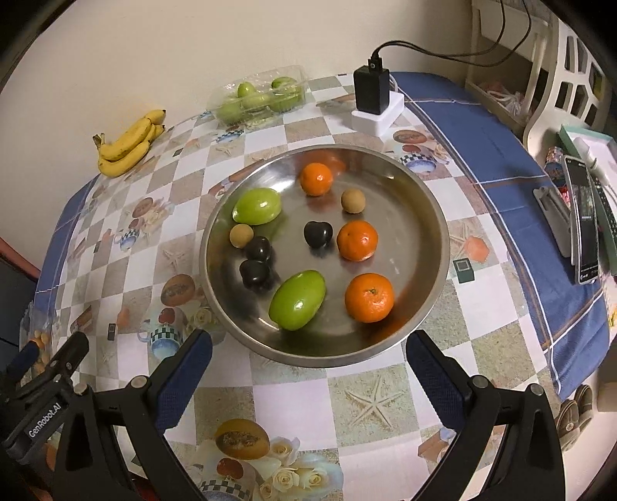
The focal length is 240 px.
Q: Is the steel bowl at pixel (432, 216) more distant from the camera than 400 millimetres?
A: no
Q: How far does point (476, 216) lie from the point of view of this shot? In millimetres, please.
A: 212 millimetres
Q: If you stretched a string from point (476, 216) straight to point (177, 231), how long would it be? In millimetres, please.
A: 368 millimetres
